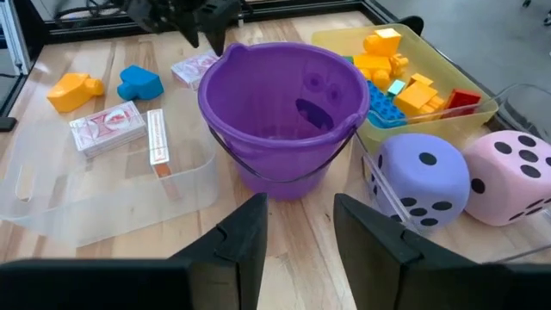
farther item, the spot at (291, 16) vs the spot at (460, 99)	The spot at (291, 16).
range to the spot at (374, 207)	31.8 centimeters.
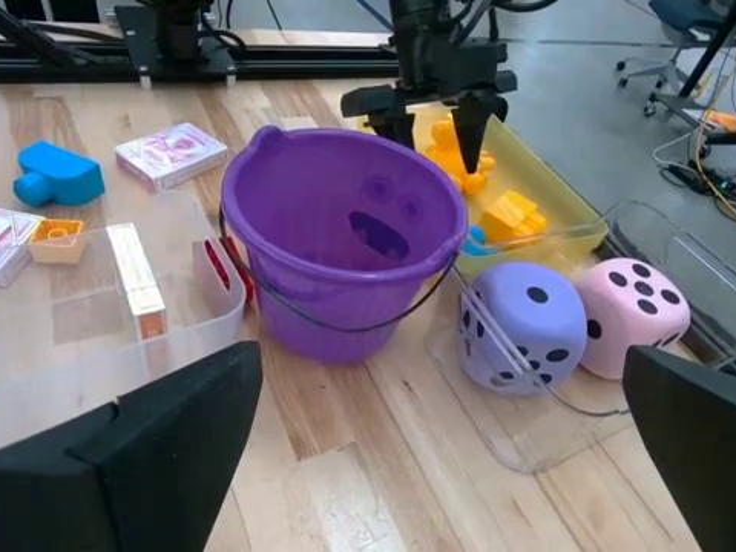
farther item, the spot at (212, 290) vs the spot at (669, 371)	The spot at (212, 290).
range to the spot at (138, 321)	32.3 centimeters.
